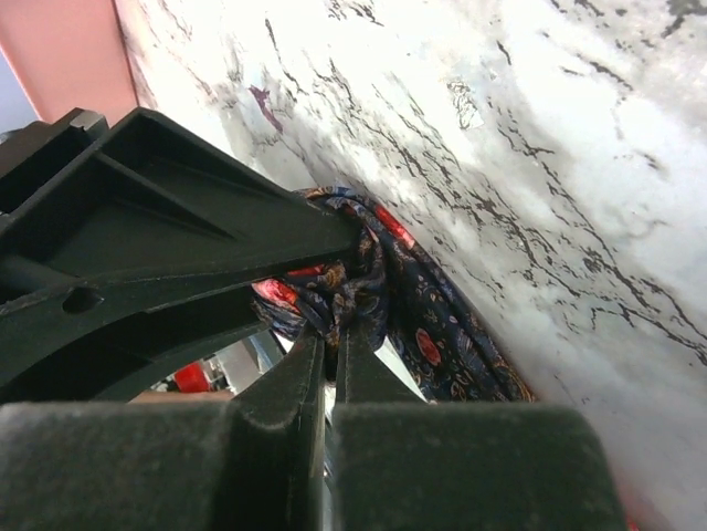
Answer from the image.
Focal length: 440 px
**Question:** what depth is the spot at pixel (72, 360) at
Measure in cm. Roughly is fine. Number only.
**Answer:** 14

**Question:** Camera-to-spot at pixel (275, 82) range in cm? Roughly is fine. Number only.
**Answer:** 17

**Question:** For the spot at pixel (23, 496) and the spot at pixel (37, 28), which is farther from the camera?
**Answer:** spot at pixel (37, 28)

